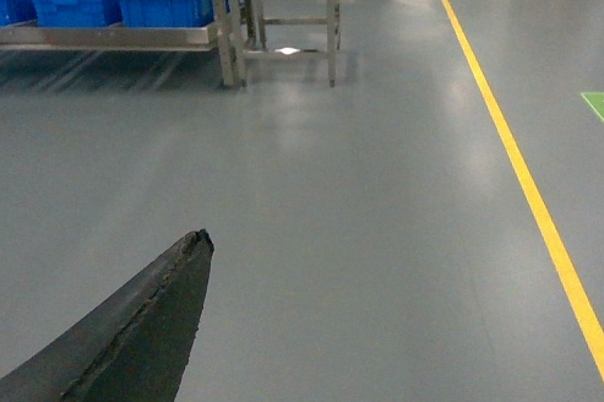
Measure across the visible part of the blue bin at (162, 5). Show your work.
Physical span ≈ 40.4 cm
Edges: (120, 6), (211, 5)
Span in the image = √((211 - 120)² + (6 - 5)²) = 91 px
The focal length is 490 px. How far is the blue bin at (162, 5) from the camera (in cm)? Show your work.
Depth = focal length × physical span / span in the image = 490 × 40.4 / 91 = 217.5 cm
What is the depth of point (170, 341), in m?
0.08
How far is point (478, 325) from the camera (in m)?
1.29
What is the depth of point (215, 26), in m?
2.36
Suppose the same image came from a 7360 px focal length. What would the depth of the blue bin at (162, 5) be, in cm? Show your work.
Depth = focal length × physical span / span in the image = 7360 × 40.4 / 91 = 3267.5 cm
